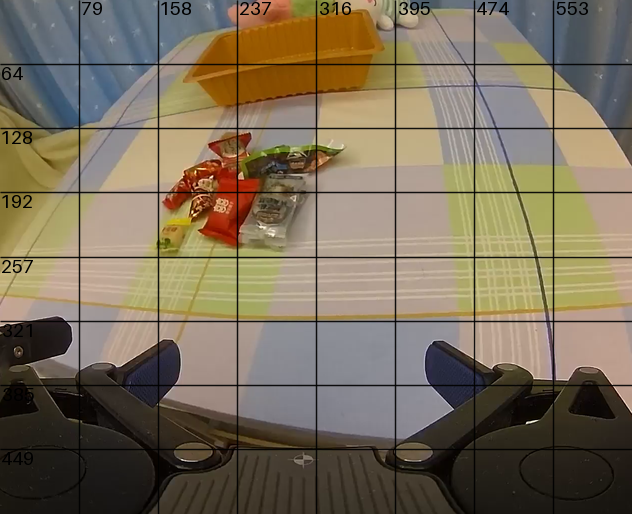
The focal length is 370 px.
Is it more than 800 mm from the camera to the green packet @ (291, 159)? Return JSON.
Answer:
{"value": false}
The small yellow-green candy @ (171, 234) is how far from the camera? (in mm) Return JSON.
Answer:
{"value_mm": 355}
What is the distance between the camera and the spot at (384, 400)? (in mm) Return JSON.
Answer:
{"value_mm": 239}
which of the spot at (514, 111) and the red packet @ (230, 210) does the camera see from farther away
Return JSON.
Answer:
{"value": "spot at (514, 111)"}
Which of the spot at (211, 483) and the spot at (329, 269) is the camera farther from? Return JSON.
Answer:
{"value": "spot at (329, 269)"}
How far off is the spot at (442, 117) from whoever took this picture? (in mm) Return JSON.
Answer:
{"value_mm": 420}
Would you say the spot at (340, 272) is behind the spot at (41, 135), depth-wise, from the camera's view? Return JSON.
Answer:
{"value": false}
